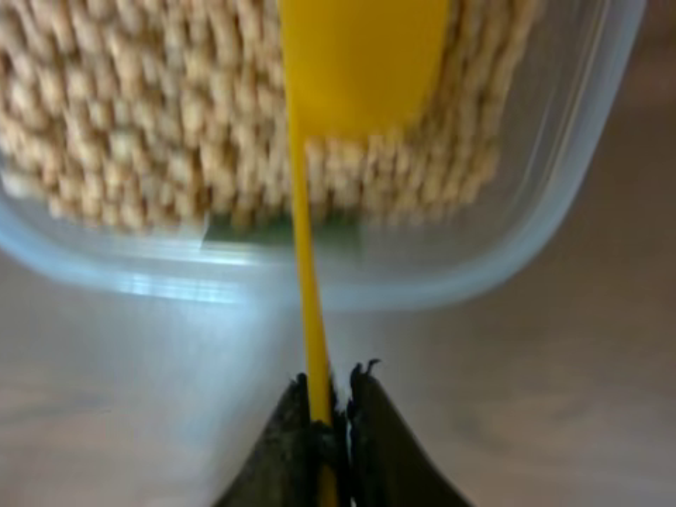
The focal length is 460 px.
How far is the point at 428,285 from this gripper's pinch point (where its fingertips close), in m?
0.05

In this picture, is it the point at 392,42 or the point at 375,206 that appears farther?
the point at 375,206

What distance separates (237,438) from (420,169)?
8.74 inches

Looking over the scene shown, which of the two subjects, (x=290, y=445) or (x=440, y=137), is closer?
(x=290, y=445)

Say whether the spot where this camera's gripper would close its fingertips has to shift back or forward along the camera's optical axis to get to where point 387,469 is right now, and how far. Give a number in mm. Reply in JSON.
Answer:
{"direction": "back", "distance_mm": 31}

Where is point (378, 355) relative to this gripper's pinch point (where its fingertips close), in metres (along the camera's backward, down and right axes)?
(-0.150, 0.020, 0.025)

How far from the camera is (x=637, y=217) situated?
20.2 centimetres

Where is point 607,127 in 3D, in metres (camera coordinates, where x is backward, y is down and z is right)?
(-0.180, -0.049, 0.104)

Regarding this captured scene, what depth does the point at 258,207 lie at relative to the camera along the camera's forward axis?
0.14 metres

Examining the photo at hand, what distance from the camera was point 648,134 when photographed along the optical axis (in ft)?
0.60

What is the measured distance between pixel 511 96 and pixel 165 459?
0.29 m

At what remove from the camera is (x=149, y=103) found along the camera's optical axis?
115mm

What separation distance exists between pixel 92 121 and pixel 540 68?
11.4 cm

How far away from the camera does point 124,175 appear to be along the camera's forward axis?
12.3cm

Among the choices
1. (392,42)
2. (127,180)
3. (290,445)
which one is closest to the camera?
(290,445)

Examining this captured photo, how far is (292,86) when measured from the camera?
0.341 ft

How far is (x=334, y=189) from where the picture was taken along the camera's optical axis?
13.5 cm

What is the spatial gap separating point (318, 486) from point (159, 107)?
9.7 centimetres

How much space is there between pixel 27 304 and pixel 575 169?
0.25 m

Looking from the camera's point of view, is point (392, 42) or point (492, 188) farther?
point (492, 188)

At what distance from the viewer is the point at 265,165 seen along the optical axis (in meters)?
0.13

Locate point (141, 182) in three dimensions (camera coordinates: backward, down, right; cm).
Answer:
(-12.5, -2.0, -5.5)

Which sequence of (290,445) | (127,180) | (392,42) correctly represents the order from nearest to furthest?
(290,445) < (392,42) < (127,180)

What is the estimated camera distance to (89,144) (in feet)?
0.38

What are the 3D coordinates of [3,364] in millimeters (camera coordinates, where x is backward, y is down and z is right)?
(-248, 63, -189)

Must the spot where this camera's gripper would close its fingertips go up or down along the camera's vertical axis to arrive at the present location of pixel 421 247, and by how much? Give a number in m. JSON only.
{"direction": "up", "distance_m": 0.036}

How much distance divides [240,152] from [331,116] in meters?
0.03
